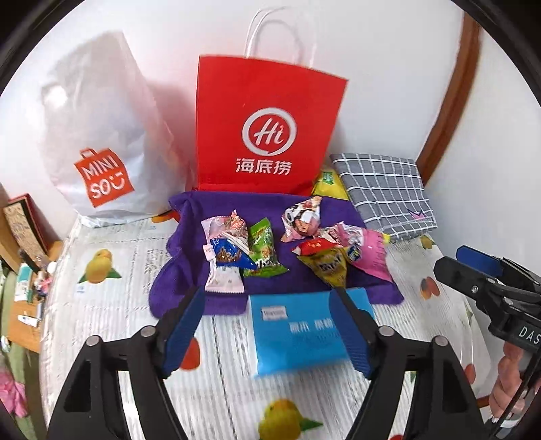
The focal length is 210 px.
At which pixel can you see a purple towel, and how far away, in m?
(176,288), 0.229 m

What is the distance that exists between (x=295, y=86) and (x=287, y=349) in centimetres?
33.2

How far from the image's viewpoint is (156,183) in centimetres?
28.7

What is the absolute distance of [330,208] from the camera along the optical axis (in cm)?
40.6

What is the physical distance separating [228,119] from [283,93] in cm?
9.0

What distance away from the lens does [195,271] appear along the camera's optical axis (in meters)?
0.28

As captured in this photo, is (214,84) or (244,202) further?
(244,202)

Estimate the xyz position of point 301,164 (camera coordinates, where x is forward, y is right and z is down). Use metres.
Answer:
(0.349, 0.061, -0.125)

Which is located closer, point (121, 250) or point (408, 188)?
point (121, 250)

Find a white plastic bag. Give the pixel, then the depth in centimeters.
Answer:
(101, 152), 20.2 centimeters

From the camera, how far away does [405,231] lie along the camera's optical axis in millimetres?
395

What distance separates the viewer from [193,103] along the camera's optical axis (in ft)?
1.05

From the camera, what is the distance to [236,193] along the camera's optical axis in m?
0.36

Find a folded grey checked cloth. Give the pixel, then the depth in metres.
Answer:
[385,193], 0.451 metres

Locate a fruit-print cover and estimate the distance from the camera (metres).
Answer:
[112,271], 0.253 metres

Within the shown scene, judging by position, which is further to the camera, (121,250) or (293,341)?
(121,250)

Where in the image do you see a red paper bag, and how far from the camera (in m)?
(267, 135), 0.297 m

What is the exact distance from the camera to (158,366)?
57 mm

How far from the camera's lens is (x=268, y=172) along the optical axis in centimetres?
35.2

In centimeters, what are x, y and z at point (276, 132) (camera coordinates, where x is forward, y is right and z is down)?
(29.4, 1.5, -15.8)

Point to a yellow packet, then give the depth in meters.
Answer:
[330, 184], 0.423 meters

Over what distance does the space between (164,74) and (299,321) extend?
44.2cm

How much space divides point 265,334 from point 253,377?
0.07 meters
